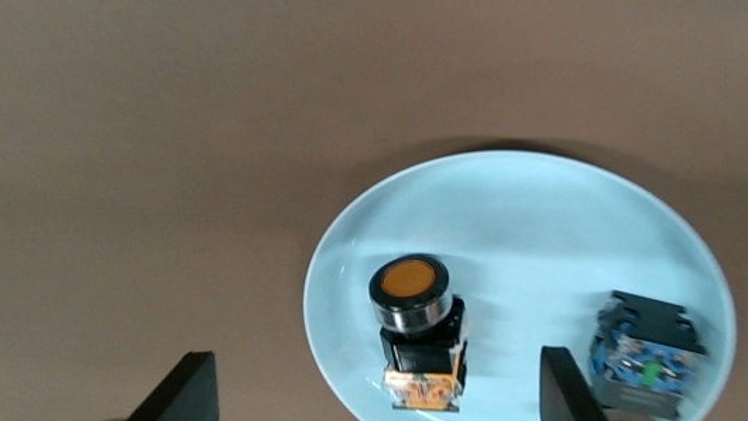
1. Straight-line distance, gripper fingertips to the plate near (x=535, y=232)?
Approximately 9.6 centimetres.
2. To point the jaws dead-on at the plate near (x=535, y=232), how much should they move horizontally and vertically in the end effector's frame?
It's 6.1 centimetres right and 2.2 centimetres up in the gripper's frame.
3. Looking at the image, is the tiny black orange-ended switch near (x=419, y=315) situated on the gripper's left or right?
Right, as far as I can tell.
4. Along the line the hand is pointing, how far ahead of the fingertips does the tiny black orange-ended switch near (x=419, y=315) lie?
5.7 centimetres forward.
